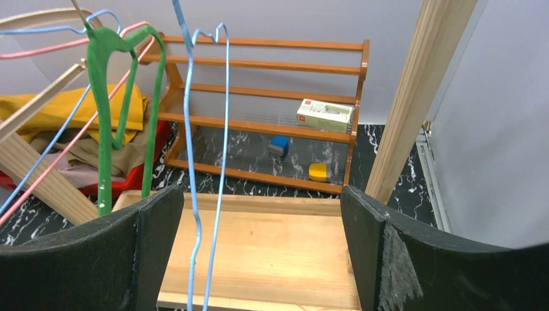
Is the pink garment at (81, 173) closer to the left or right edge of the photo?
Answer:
left
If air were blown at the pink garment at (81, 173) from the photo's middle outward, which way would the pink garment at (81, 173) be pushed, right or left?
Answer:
left
